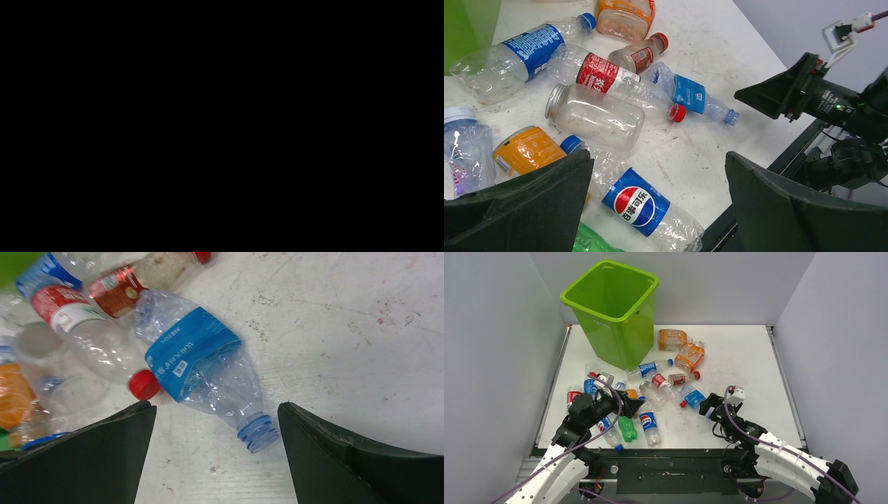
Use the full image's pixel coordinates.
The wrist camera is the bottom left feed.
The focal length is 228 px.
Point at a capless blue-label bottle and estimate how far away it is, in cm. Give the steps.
Location: (201, 365)
Edge pixels: (178, 402), (235, 334)
Size in pixels = sqrt((235 - 178)^2 + (402 - 334)^2) = 89 px
Actual size ≈ 8.7 cm
Distance from the camera = focal length * actual size / size in pixels = 228 * 8.7 / 89 = 22.3 cm
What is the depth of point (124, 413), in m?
0.115
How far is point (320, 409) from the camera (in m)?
0.202
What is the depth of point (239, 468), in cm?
22.1
